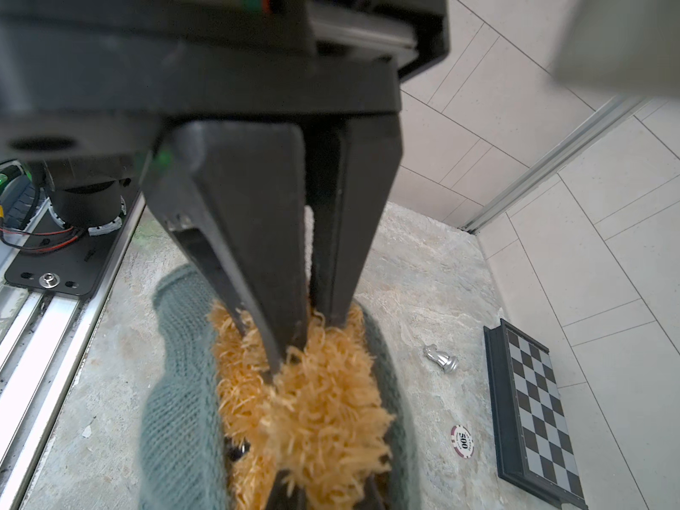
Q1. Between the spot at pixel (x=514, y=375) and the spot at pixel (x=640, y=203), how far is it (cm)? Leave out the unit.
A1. 35.4

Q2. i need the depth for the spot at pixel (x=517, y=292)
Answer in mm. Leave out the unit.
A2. 681

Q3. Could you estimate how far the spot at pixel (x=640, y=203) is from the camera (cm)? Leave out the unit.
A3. 55.0

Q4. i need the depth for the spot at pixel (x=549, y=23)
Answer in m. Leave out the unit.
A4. 0.515

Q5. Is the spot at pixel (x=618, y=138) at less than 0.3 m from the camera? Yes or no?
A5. No.

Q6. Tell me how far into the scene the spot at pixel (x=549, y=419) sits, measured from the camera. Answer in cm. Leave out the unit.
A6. 48.4

